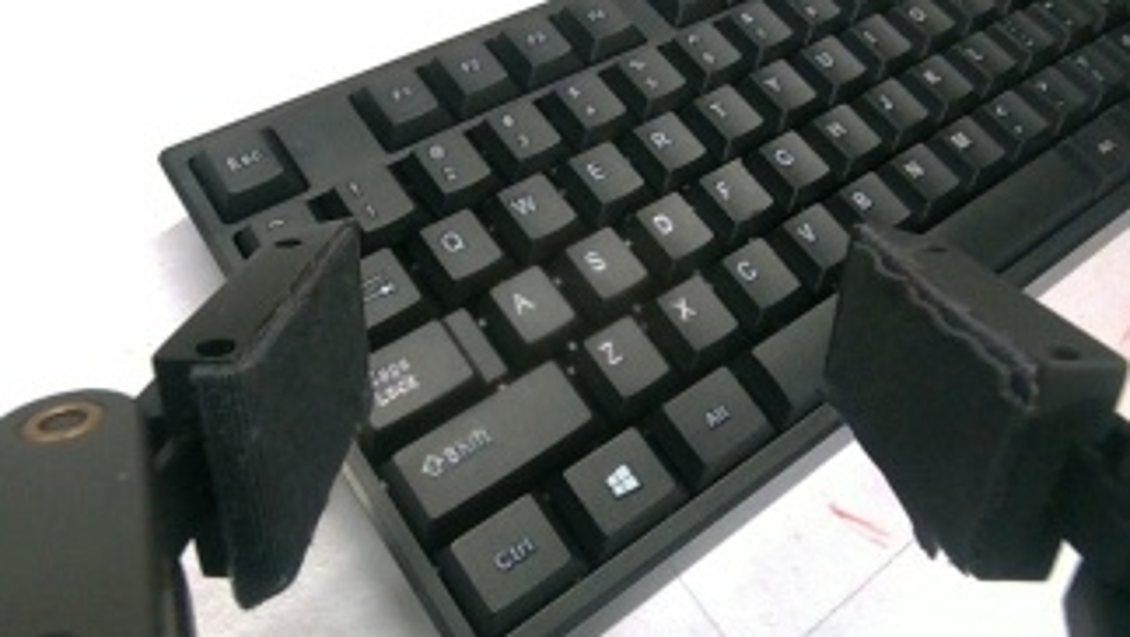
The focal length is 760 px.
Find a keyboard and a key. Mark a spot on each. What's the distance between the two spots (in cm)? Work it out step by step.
Keyboard: pixel (603, 169), depth ≈ 16.9 cm
Key: pixel (509, 565), depth ≈ 13.0 cm
Gap across the image ≈ 7.9 cm
Depth gap = 16.9 − 13.0 = 3.9 cm
Distance = √(gap across the image² + depth gap²) = √(7.9² + 3.9²) = 8.8 cm
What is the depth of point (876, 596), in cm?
15.4
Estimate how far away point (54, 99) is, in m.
0.183
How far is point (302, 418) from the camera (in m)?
0.089
